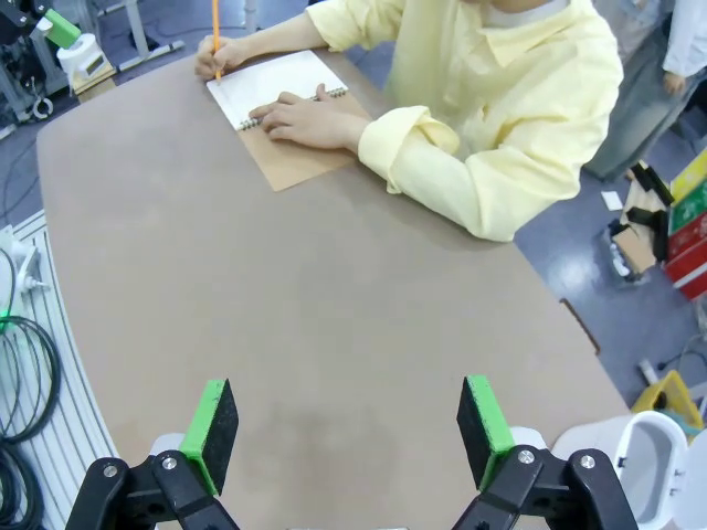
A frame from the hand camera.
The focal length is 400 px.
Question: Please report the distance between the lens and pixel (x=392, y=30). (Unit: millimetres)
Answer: The camera is 677 millimetres from pixel (x=392, y=30).

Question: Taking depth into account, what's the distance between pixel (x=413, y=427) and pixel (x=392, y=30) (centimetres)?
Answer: Somewhere around 69.5 centimetres.

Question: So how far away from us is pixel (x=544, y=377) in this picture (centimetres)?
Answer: Maybe 47.8 centimetres.

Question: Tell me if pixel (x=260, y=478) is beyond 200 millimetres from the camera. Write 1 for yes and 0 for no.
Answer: 1

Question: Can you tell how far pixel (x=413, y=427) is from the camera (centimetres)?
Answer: 43.4 centimetres or so.

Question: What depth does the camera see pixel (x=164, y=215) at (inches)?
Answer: Roughly 20.0 inches from the viewpoint.

